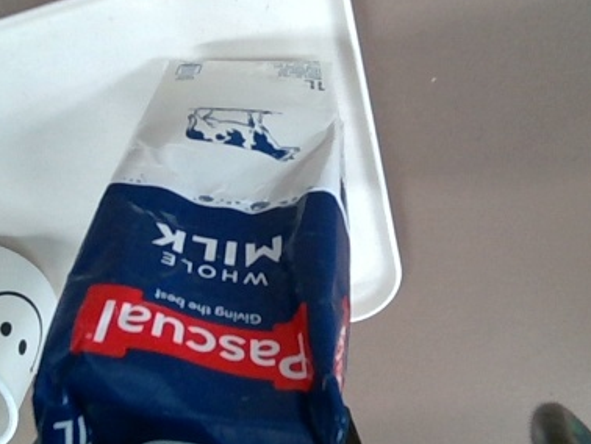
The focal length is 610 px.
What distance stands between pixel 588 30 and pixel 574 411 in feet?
0.902

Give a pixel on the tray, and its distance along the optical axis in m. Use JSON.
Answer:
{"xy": [50, 114], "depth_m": 0.303}

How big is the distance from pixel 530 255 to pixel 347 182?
0.397 ft

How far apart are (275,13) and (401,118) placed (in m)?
0.085

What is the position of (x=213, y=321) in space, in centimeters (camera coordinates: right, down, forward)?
(-1.8, 2.1, 12.9)

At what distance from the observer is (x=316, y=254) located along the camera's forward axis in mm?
153

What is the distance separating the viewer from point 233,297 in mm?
136

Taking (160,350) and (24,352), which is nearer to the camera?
(160,350)

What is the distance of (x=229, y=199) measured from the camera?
0.172 metres

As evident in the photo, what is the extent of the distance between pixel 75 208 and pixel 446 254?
8.50 inches

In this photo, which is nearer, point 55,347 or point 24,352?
point 55,347

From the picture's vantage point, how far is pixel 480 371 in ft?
1.376

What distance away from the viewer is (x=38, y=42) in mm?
282

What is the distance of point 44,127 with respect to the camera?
0.306m

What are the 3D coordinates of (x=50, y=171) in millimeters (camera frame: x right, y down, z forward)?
(-134, -28, 321)

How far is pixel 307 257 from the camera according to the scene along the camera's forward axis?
0.152 metres

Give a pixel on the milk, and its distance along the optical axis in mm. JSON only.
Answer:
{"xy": [207, 318], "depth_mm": 129}

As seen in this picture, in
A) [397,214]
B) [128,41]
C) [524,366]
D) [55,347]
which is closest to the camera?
[55,347]

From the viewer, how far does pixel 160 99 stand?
0.234m
